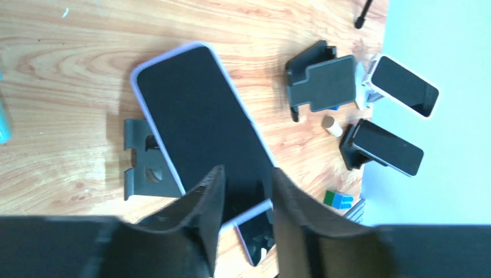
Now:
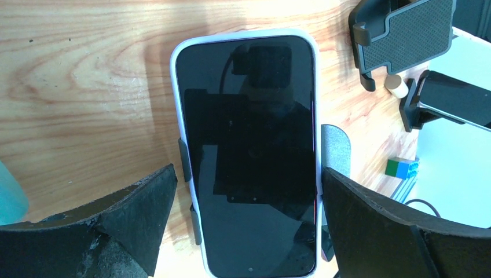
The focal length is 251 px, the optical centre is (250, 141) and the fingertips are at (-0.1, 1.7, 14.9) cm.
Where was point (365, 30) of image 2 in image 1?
[289, 75]
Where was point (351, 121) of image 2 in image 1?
[286, 146]
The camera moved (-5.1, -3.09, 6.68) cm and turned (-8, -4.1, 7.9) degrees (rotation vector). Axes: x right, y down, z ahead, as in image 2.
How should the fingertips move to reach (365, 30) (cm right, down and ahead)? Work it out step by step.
In image 1: (289, 75)
Lens distortion: small
With the camera's turn undone = (289, 75) rotated by (8, 4.1, -7.9) degrees = (297, 28)
Disparity in x = 297 − 365 = -68 px
Pixels from centre = 297 − 250 = 47 px
Depth = (focal length × move right − pixels from centre × move ahead) ÷ disparity = (251 × (-5.1) − 47 × 6.68) ÷ (-68) = (-1280.1 − 313.96) ÷ (-68) = -1594.06 ÷ (-68) = 23.4 cm
Right of the camera ≈ 10.9 cm
Down from the camera ≈ -10.4 cm
From the fingertips = (right, down, depth) − fingertips = (10.9, -10.4, 23.4) − (-0.1, 1.7, 14.9) = (11.0, -12.1, 8.5) cm
Would closing now pinch that exact spot? no
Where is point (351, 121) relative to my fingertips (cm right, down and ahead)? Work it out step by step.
In image 1: (286, 146)
Lens distortion: small
With the camera's turn undone = (286, 146) rotated by (8, 4.1, -7.9) degrees = (303, 104)
Disparity in x = 303 − 351 = -48 px
Pixels from centre = 303 − 250 = 53 px
Depth = (focal length × move right − pixels from centre × move ahead) ÷ disparity = (251 × (-5.1) − 53 × 6.68) ÷ (-48) = (-1280.1 − 354.04) ÷ (-48) = -1634.14 ÷ (-48) = 34.0 cm
Right of the camera = (x − centre x) × depth ÷ focal length = (351 − 250) × 34.0 ÷ 251 = 13.7 cm
Down from the camera = (y − centre y) × depth ÷ focal length = (121 − 141) × 34.0 ÷ 251 = -2.7 cm
From the fingertips = (right, down, depth) − fingertips = (13.7, -2.7, 34.0) − (-0.1, 1.7, 14.9) = (13.8, -4.4, 19.1) cm
Would closing now pinch that exact spot? no
